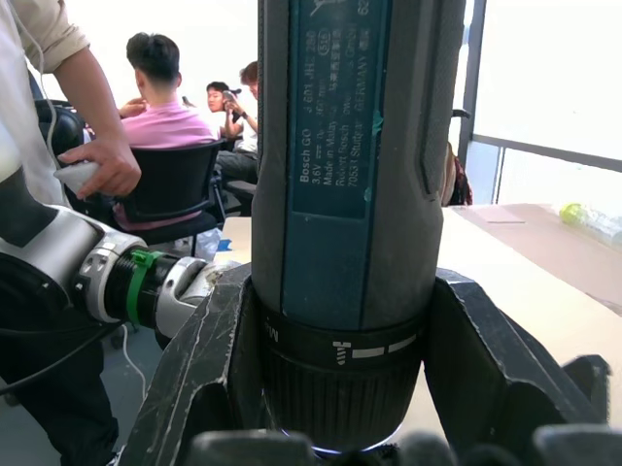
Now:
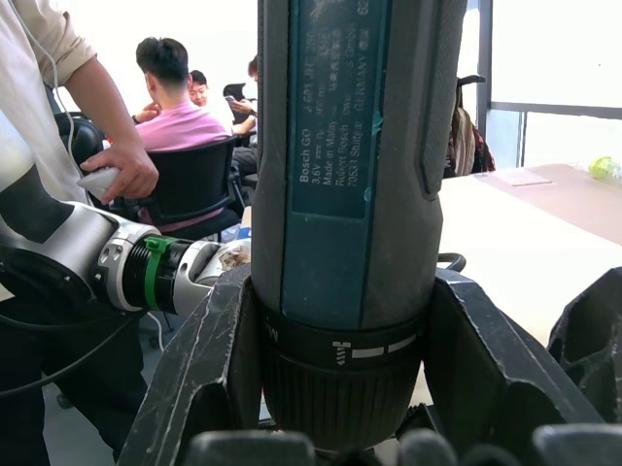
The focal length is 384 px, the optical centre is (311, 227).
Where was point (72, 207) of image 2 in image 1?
[56, 211]
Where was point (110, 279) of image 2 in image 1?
[91, 289]
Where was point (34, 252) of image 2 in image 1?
[13, 257]
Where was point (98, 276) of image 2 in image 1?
[79, 285]
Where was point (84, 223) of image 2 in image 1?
[67, 229]
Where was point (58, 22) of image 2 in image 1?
[52, 9]
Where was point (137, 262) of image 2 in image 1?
[121, 275]
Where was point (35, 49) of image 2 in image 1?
[22, 35]
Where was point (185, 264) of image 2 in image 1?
[171, 281]
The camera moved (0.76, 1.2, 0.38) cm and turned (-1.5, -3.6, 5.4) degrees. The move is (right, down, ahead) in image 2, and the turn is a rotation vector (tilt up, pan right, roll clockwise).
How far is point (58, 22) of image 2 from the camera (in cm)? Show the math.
Same point in image 1: (52, 9)
Lens distortion: small
Corrected for the turn = (52, 9) rotated by (1.5, 3.6, -5.4) degrees = (63, 29)
Disparity in y = 29 - 22 = 7 px, too small to triangulate
Depth: about 62.9 cm
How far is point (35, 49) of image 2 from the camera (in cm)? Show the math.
Same point in image 1: (22, 35)
Lens distortion: small
Corrected for the turn = (22, 35) rotated by (1.5, 3.6, -5.4) degrees = (39, 57)
Disparity in y = 57 - 49 = 8 px, too small to triangulate
Depth: about 62.2 cm
